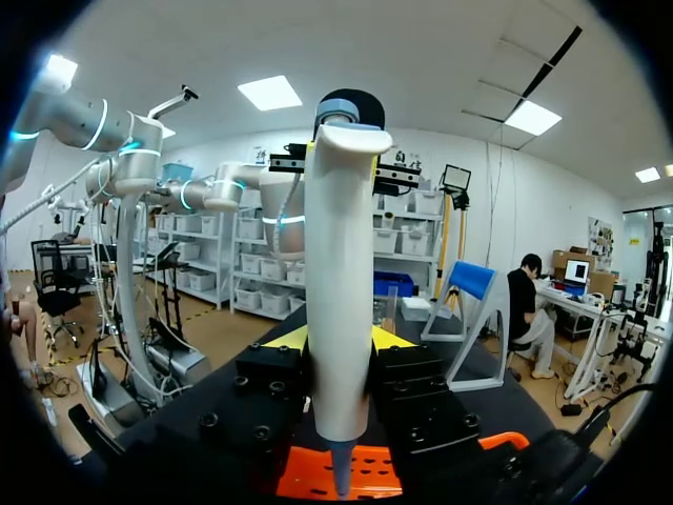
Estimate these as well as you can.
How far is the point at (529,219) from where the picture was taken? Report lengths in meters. That's 2.298 meters.
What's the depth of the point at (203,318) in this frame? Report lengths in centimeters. It's 216.9 centimeters away.
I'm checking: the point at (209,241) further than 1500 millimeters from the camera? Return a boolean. true
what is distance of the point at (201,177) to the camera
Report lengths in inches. It's about 125.9 inches away.
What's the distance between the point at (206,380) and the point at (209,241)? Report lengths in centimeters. Around 335.4 centimeters, point to point.
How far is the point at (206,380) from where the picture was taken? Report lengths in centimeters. Approximately 32.3 centimeters.
